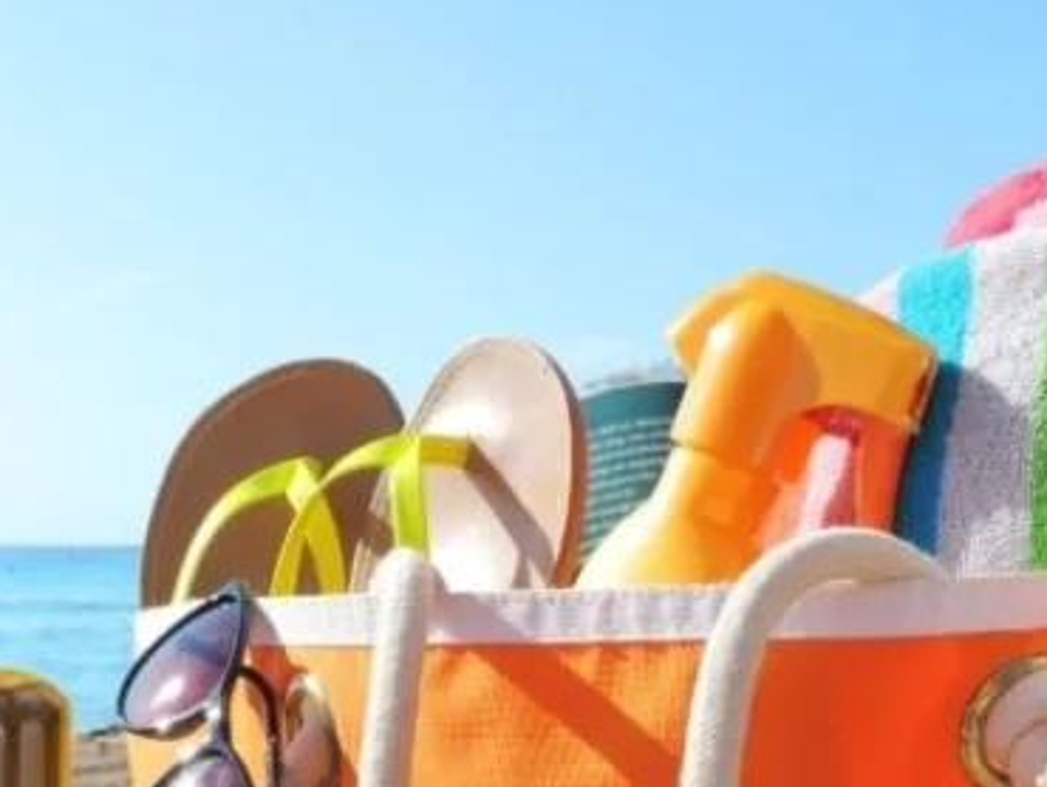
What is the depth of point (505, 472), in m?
0.90
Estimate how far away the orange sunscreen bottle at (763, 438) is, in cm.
78.3
